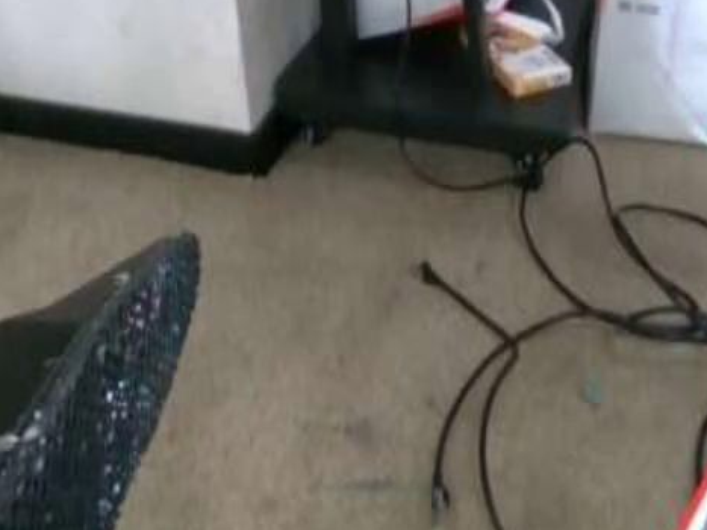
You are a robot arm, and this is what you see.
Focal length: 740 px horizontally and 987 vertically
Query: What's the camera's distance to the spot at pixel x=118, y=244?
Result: Maybe 93.4 cm.
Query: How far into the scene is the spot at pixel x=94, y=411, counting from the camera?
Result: The camera is 8.4 cm from the spot at pixel x=94, y=411.
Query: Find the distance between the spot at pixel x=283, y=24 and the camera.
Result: About 104.2 cm.
